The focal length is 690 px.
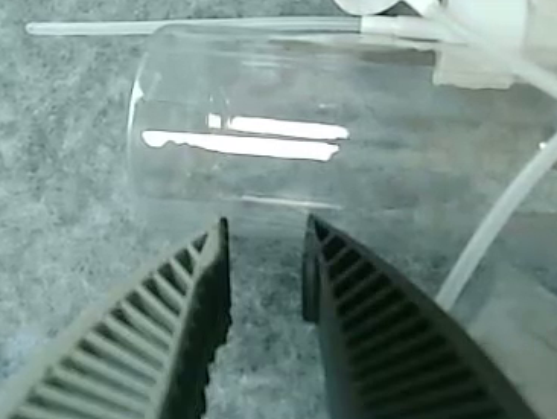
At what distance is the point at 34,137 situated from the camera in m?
0.16

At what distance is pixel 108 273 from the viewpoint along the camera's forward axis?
0.15 m

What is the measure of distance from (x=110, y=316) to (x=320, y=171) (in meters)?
0.06

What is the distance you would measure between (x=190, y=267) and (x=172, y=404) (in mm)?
33

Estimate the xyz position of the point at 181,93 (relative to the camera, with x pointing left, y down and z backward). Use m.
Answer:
(0.021, -0.026, -0.152)

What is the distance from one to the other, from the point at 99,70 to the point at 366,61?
6.1cm

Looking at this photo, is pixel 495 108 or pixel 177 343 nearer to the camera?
pixel 177 343

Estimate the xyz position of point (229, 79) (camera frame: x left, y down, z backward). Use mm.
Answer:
(11, -29, -150)

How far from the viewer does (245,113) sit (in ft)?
0.49

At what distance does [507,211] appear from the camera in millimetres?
135

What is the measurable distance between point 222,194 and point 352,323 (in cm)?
5.2

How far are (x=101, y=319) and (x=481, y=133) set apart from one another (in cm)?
8.2

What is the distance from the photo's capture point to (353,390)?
9.4cm

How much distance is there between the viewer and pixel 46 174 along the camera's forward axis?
0.15 m

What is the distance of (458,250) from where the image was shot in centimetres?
13.9

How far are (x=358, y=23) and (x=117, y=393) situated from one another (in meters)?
0.09

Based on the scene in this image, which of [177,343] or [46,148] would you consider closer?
[177,343]

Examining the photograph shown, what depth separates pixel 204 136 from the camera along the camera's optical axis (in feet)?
0.49

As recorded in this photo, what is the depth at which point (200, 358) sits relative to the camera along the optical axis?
0.354 feet

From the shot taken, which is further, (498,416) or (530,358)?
(530,358)

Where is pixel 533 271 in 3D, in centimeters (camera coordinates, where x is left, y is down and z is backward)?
(-5.1, 1.3, -13.7)
